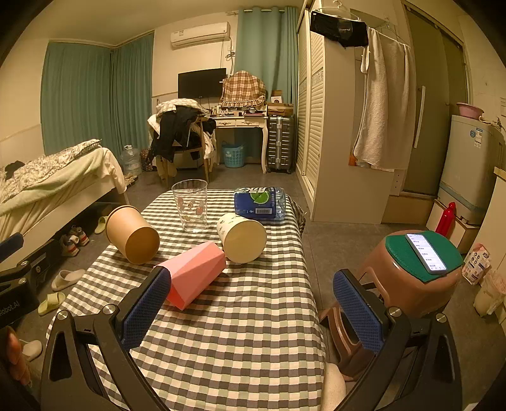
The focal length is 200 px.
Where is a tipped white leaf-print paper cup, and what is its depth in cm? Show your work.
Position in the image: (241, 237)
Endpoints: (221, 242), (265, 230)
Size in pixels = sqrt((265 - 221)^2 + (242 - 230)^2) = 46 px
True size: about 7.0 cm
Distance from the camera = focal length * true size / size in pixels = 200 * 7.0 / 46 = 30.4 cm
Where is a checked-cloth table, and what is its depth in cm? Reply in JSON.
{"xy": [240, 316], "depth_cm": 21.6}
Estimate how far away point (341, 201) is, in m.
1.272
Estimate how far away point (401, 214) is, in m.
1.287
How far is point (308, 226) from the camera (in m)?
1.330
